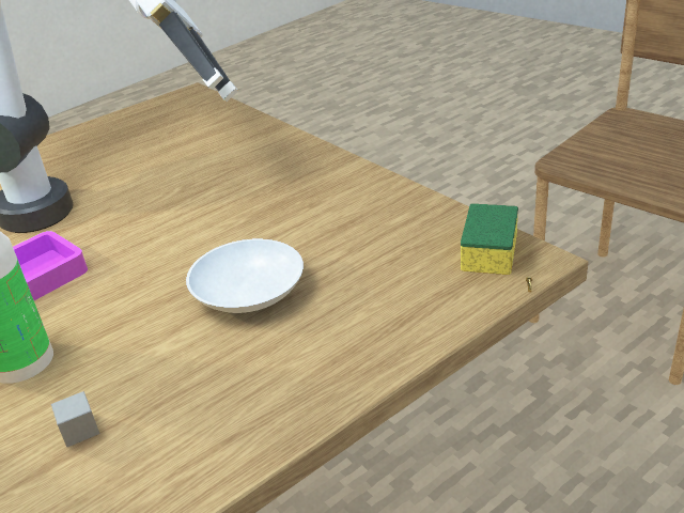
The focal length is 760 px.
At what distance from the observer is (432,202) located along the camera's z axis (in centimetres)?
98.8

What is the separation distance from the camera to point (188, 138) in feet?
4.000

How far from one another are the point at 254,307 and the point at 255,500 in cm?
21.8

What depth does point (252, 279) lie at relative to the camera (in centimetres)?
87.2

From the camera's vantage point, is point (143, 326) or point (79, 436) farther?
point (143, 326)

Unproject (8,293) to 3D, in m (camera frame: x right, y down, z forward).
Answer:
(-0.315, 0.035, 0.720)

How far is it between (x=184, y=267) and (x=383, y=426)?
0.972 m

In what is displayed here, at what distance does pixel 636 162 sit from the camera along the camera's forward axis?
1.745 meters

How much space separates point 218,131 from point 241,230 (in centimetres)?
31.5

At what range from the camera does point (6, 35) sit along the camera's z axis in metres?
0.914

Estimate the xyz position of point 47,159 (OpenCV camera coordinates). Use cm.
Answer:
(-46.2, -15.2, 119.9)

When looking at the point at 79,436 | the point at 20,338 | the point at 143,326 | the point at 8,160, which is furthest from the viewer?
the point at 8,160

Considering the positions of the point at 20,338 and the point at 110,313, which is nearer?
the point at 20,338

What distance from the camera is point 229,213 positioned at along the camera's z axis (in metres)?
1.010

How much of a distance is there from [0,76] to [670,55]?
1.535 meters

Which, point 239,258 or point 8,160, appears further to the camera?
point 8,160

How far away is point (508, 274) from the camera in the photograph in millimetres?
841

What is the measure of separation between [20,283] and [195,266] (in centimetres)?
19.1

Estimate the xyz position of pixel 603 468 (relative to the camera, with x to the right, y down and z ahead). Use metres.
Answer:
(0.551, 0.448, 1.610)

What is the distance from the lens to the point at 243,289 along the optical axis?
0.858m

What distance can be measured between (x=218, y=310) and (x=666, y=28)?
1461 millimetres

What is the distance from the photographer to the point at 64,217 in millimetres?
1034

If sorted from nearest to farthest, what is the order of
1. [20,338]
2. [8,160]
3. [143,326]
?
[20,338]
[143,326]
[8,160]
